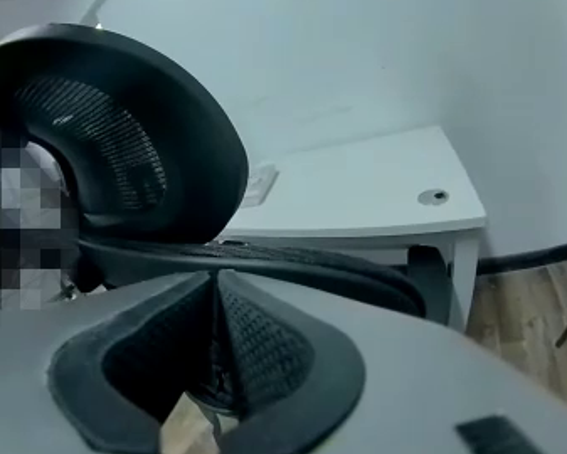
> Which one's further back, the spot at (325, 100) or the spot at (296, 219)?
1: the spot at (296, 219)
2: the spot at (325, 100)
2
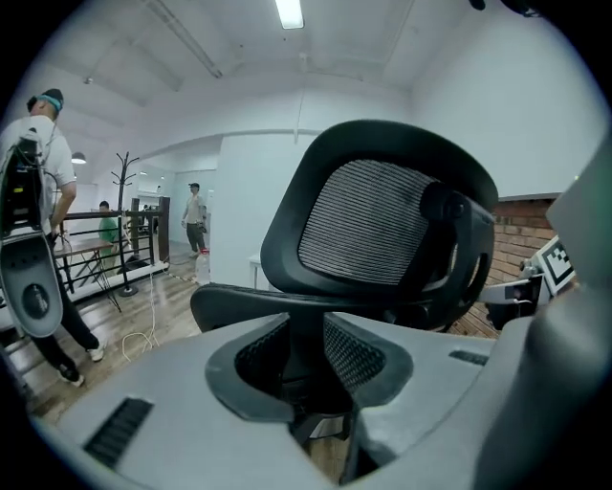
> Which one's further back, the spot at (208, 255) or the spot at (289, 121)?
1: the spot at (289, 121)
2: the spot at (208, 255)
2
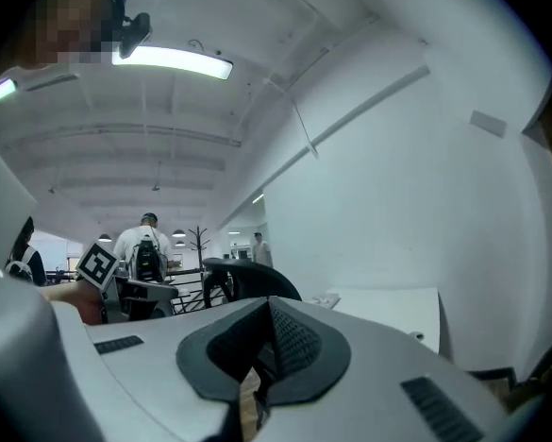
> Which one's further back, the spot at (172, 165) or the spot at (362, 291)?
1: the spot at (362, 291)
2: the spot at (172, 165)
2
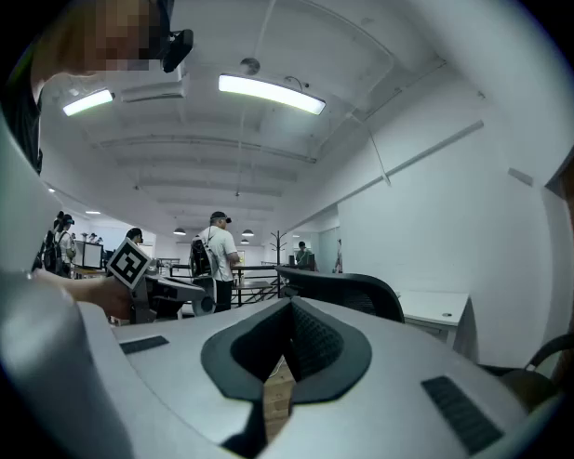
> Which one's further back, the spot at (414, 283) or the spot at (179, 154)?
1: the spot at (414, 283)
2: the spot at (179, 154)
2
